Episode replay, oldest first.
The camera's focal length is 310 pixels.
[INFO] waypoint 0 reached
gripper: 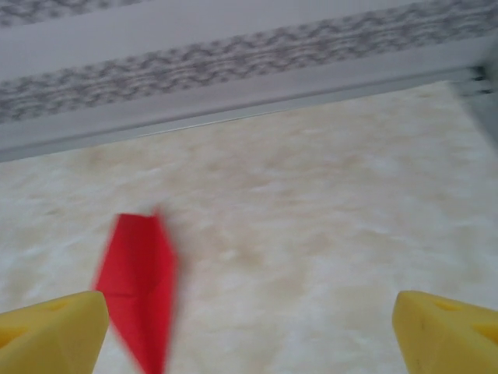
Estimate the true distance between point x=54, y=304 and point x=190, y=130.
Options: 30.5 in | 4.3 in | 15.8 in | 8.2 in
15.8 in
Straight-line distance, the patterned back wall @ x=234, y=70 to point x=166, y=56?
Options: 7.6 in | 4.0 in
4.0 in
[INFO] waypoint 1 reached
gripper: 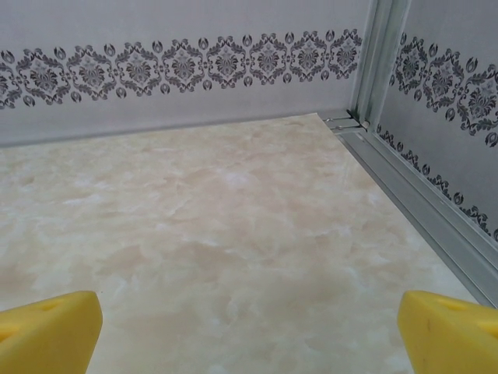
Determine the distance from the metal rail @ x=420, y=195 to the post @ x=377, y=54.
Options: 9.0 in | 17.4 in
9.0 in
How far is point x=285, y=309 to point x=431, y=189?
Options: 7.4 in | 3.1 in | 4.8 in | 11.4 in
11.4 in
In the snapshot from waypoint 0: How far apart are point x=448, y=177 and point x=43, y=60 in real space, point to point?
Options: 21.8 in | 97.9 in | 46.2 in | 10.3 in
21.8 in
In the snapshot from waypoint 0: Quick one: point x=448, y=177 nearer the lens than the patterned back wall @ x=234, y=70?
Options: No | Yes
Yes
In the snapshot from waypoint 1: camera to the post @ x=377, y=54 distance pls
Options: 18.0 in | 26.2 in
18.0 in
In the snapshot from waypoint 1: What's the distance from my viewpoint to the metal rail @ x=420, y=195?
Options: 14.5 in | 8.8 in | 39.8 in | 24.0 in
14.5 in
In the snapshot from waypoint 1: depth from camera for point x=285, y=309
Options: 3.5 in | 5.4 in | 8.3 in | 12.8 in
8.3 in
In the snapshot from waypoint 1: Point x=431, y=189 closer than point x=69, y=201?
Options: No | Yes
No
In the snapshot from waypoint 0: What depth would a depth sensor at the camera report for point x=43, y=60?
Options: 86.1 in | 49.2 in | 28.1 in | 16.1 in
16.1 in
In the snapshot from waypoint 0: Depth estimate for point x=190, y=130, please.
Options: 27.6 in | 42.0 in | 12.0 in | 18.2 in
18.2 in
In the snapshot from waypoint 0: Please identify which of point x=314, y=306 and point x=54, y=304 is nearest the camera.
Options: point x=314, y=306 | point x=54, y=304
point x=54, y=304
